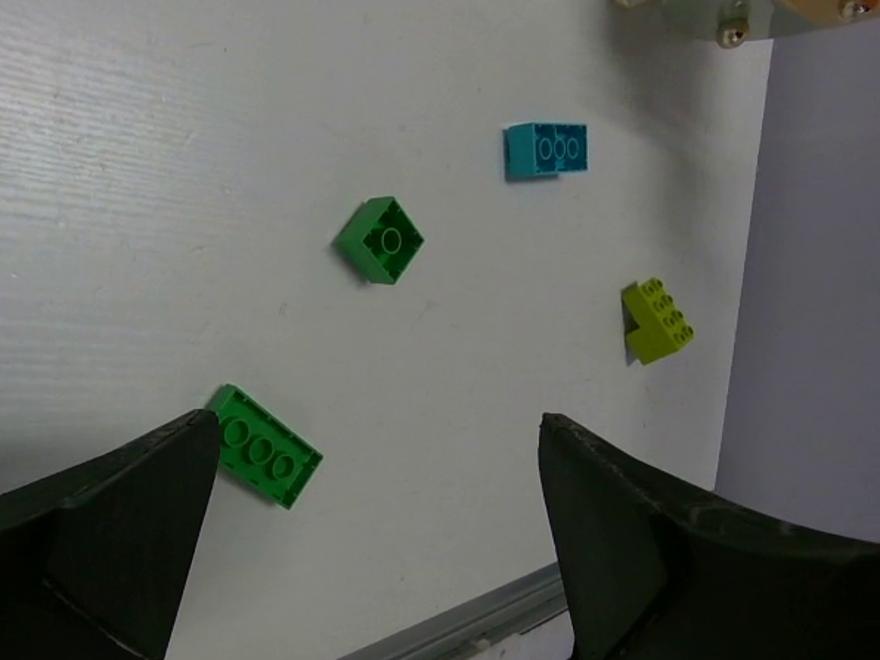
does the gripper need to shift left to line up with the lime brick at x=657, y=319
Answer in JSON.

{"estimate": false}

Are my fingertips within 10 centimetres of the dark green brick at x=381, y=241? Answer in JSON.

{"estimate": false}

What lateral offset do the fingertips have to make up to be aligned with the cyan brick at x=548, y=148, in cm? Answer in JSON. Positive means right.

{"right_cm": 10.2}

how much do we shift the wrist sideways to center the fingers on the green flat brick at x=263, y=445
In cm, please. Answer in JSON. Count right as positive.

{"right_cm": -5.8}

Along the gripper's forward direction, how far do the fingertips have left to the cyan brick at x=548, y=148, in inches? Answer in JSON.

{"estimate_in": 10.3}

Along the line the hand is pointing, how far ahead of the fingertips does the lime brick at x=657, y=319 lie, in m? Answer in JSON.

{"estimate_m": 0.256}

